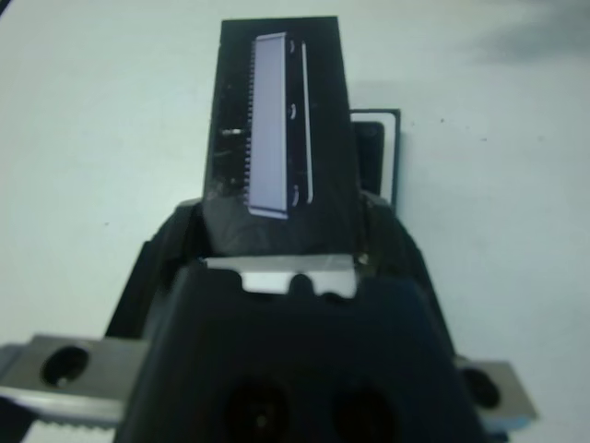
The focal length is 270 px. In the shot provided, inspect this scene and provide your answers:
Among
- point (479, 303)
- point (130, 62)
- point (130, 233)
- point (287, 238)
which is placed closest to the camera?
point (287, 238)

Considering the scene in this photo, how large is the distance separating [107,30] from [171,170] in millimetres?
230

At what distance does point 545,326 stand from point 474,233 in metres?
0.066

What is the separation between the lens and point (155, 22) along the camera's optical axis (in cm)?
31.4

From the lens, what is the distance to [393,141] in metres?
0.191

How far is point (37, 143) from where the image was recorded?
0.294 meters

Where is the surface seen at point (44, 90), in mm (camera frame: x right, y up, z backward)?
(-282, 158, -316)

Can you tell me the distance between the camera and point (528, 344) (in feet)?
0.515

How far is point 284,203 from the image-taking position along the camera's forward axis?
0.097 meters

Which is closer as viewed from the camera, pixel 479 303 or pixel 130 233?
pixel 479 303

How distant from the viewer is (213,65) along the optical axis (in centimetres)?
27.8

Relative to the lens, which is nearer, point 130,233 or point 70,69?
point 130,233

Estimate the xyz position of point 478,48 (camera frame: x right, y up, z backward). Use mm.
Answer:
(162, 144, -219)

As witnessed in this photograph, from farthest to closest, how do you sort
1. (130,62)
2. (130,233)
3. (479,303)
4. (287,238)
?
(130,62) > (130,233) > (479,303) > (287,238)

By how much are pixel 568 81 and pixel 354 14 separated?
185 mm

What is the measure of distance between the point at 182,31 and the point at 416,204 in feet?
1.008

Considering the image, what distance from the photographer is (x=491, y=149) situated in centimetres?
19.3

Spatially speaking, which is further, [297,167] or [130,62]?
[130,62]

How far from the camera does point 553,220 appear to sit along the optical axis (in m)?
0.171

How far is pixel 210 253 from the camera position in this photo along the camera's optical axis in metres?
0.093

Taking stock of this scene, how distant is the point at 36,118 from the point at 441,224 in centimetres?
42.6

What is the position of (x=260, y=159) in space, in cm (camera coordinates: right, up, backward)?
(-0.8, 2.4, -10.3)

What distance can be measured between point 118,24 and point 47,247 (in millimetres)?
276
